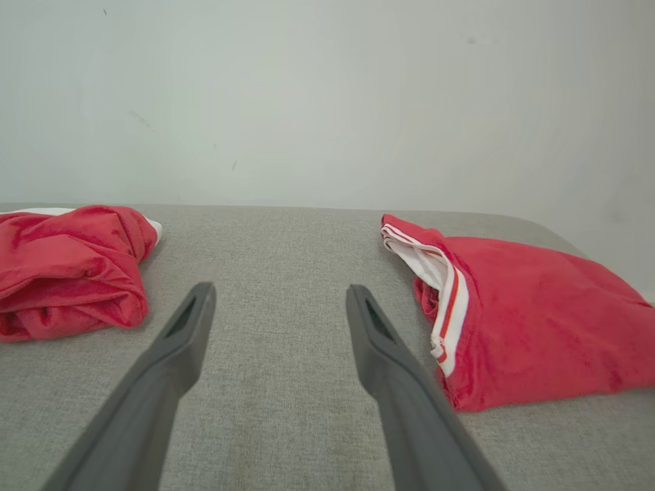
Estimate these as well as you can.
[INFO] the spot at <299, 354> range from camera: 22.0 cm
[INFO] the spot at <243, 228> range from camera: 35.8 cm
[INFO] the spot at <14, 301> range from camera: 18.0 cm
